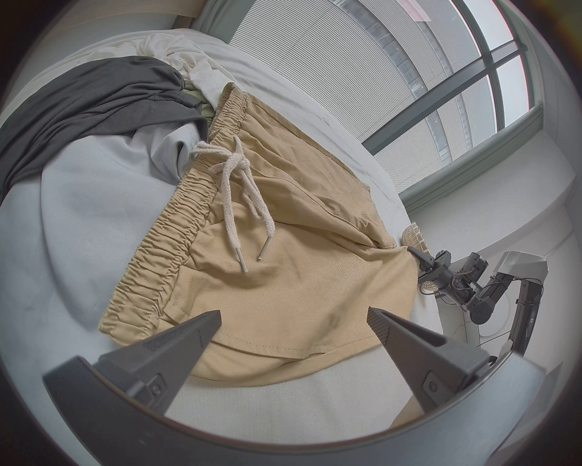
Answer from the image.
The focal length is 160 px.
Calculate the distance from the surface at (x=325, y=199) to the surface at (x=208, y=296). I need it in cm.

16.9 centimetres

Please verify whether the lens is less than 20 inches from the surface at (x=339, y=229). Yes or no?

yes

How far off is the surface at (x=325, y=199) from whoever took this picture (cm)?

19.8 centimetres

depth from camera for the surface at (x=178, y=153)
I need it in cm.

10.2 centimetres

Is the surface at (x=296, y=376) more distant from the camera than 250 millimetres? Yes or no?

no

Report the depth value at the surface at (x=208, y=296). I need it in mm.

100 millimetres

